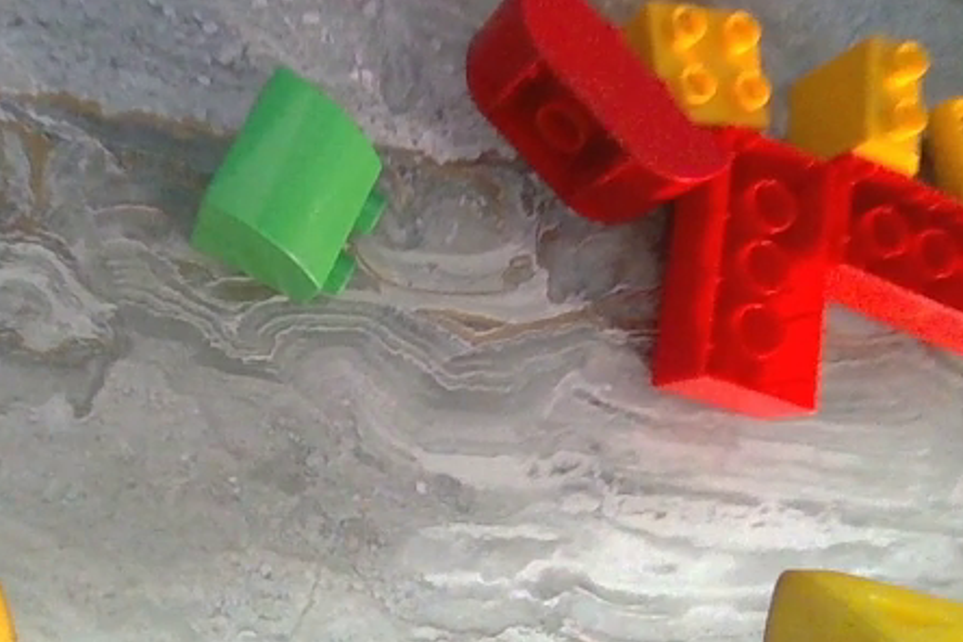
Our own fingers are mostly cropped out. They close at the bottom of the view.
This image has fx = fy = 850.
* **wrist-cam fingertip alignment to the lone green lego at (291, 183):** 18 millimetres left; 23 millimetres up
